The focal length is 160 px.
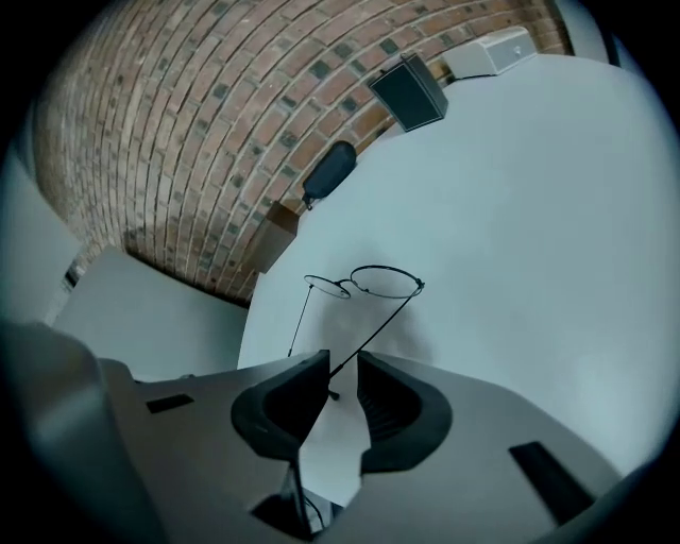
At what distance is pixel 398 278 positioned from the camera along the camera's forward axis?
0.511 ft

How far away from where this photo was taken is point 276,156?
0.368 metres

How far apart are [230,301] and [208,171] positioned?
707 millimetres

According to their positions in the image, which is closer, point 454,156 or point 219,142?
point 454,156

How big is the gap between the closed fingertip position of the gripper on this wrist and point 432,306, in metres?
0.086

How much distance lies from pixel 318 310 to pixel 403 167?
0.848ft

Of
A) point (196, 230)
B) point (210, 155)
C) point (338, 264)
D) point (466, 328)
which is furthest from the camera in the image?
point (196, 230)

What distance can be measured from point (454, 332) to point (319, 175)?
393mm

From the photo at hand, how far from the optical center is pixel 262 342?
32.7cm

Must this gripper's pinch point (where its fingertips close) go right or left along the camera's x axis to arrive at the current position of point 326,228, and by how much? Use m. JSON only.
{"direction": "left", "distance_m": 0.027}

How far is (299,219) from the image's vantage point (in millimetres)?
496

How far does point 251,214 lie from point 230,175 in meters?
0.140

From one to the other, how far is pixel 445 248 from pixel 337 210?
0.237 meters

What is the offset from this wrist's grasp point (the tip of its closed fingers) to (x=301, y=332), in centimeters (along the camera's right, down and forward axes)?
(-5.9, 4.1, 13.3)

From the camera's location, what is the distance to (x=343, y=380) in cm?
15.3

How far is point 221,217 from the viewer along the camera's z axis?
462 mm

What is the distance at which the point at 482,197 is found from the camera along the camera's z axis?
11.6 centimetres

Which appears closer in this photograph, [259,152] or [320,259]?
[320,259]

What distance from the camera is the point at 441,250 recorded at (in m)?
0.133

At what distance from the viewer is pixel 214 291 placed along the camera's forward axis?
73.5 cm

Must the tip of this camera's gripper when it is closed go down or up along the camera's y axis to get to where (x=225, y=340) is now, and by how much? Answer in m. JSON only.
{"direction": "down", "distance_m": 0.256}

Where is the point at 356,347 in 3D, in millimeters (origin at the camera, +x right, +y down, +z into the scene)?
(14, 79, 159)

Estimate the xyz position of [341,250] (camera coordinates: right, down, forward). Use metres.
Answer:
(-0.003, -0.034, 0.247)

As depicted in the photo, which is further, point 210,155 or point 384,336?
point 210,155

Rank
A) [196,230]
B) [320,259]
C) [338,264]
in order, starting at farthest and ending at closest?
[196,230] > [320,259] > [338,264]

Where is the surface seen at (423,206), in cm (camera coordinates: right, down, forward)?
(9.1, -7.5, 16.5)

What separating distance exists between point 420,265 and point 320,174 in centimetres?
32.6
